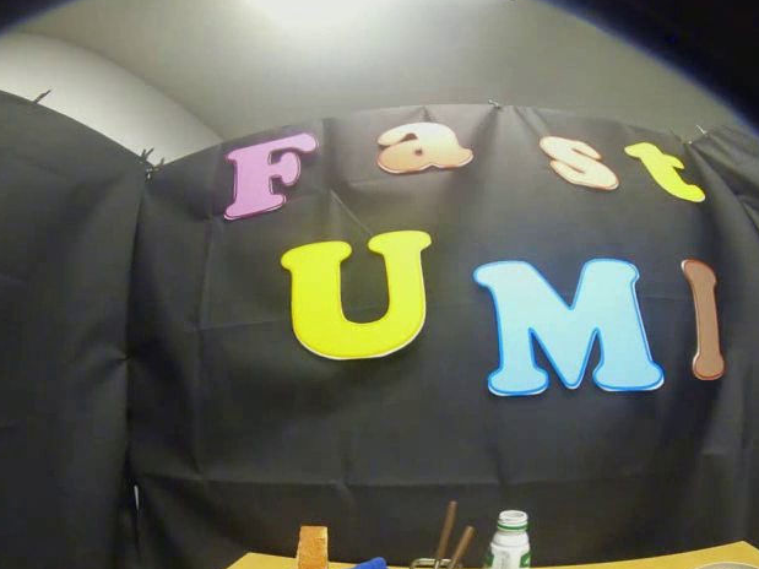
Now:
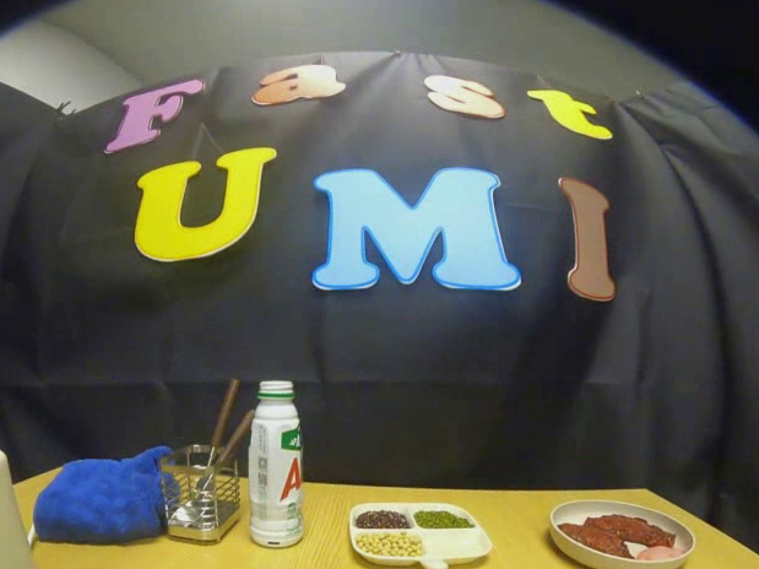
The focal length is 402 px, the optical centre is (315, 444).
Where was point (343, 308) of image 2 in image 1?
[517, 412]
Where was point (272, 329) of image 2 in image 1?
[449, 432]
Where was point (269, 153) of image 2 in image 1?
[423, 239]
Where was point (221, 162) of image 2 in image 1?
[373, 245]
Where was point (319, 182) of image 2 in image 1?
[478, 275]
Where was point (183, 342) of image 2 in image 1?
[365, 442]
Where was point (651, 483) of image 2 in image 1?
[748, 535]
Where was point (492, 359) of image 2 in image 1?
[637, 449]
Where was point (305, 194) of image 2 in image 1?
[464, 285]
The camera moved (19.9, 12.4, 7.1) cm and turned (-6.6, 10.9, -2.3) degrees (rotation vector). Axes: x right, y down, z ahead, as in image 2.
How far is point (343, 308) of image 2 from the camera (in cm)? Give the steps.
In image 1: (517, 412)
Lens distortion: too large to triangulate
Estimated depth ≈ 64.8 cm
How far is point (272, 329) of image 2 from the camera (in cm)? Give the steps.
In image 1: (449, 432)
Lens distortion: too large to triangulate
Estimated depth ≈ 67.4 cm
